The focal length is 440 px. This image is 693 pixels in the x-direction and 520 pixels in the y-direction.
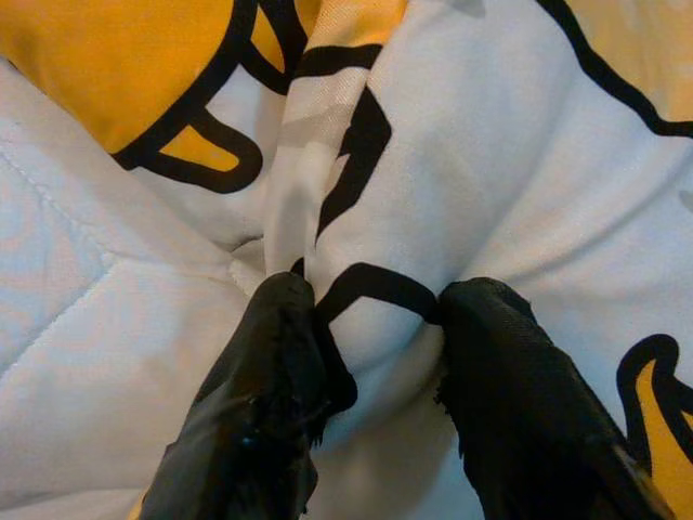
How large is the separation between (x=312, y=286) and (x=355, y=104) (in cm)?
3.8

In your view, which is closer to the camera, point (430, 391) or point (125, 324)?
point (430, 391)

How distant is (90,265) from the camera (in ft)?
0.410

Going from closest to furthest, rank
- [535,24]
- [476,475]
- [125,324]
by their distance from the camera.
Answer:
[476,475]
[535,24]
[125,324]

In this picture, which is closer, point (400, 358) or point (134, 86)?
point (400, 358)

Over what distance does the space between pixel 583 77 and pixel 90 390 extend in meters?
0.151

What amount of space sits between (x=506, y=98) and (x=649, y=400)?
0.084 metres

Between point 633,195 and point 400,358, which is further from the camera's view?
point 633,195

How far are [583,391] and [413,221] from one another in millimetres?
37

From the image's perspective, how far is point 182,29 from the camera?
11.3 centimetres

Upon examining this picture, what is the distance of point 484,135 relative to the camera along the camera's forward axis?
0.086 m

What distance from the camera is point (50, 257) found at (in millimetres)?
121

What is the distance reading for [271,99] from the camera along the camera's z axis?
4.86 inches

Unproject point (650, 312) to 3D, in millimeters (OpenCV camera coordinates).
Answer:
(77, 14, 110)

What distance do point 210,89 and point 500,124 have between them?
0.076 meters

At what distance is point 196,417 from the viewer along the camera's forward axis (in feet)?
0.212

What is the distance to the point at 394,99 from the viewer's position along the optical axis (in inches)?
3.24

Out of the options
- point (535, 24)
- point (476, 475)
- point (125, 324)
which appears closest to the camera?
point (476, 475)

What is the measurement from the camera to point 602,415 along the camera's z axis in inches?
2.39

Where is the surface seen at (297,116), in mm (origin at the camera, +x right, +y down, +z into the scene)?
(-12, -34, 108)

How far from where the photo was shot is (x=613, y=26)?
0.382 feet

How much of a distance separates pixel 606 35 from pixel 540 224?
2.23 inches

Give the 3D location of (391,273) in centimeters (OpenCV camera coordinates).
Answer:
(0.8, 0.3, 7.7)
